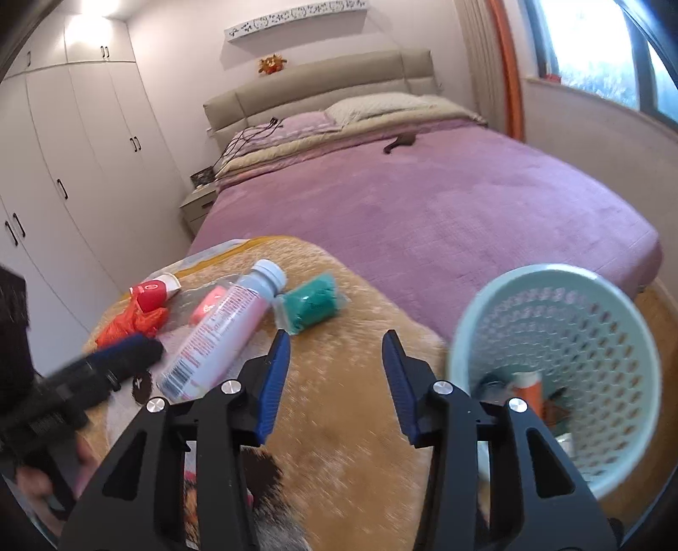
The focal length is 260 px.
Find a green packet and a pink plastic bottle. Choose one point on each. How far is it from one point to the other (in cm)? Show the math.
Green packet: at (309, 305), depth ~ 22.7 cm
Pink plastic bottle: at (220, 331), depth ~ 21.0 cm
Difference in the image plane ~ 8.2 cm
Depth difference = 22.7 - 21.0 = 1.7 cm
Total distance = sqrt(difference in the image plane**2 + depth difference**2) = sqrt(8.2**2 + 1.7**2) = 8.4 cm
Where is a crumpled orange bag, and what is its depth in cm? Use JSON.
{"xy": [127, 324], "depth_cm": 24.4}
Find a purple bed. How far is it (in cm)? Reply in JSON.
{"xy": [445, 204], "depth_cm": 71.1}
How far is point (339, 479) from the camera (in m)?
0.139
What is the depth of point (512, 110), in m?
1.431
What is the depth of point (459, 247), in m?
0.559
